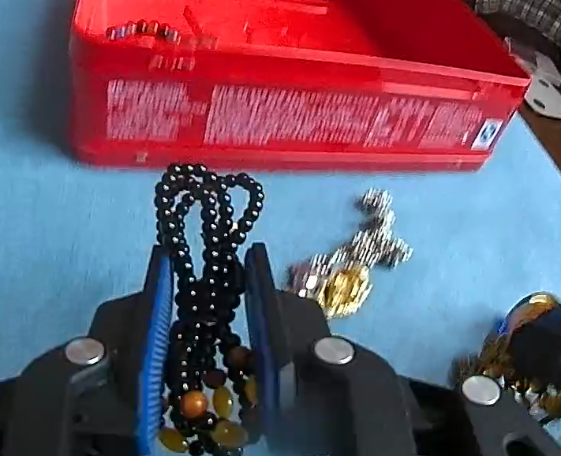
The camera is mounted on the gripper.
The camera sees the spot at pixel x=180, y=415 at a depth of 10.2cm.
The photo places the spot at pixel x=400, y=180 at a depth of 25.9cm.
The real-world distance between the spot at pixel x=129, y=180 and the spot at pixel x=63, y=184 is approximately 3.0cm.
Between the spot at pixel x=180, y=415 and the spot at pixel x=179, y=291, the distance is 3.0cm.
